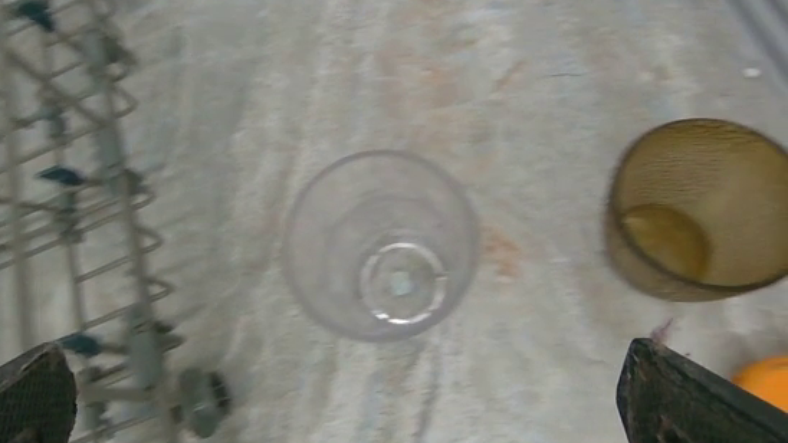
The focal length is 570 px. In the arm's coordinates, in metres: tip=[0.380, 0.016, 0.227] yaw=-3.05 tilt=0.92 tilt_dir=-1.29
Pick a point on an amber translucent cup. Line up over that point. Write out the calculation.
Amber translucent cup: at (699, 209)
Spot straight below the gripper: (448, 411)
Offset right in the image ≈ 0.133 m
Offset up in the image ≈ 0.091 m
Image right, in the arm's axes = (cos(yaw), sin(yaw)) = (cos(-3.05), sin(-3.05)) = (-0.996, -0.091)
Image up, in the arm's axes = (-sin(yaw), cos(yaw)) = (0.091, -0.996)
Move = offset right × image right + offset up × image up = 0.133 × (-0.996, -0.091) + 0.091 × (0.091, -0.996) = (-0.124, -0.103) m
New position = tip + move = (0.380, 0.016) + (-0.124, -0.103) = (0.256, -0.087) m
Distance to move = √((-0.124)² + (-0.103)²) = 0.161 m
Lined up to begin with (within 0.02 m)? 0.161 ≥ 0.02, so no
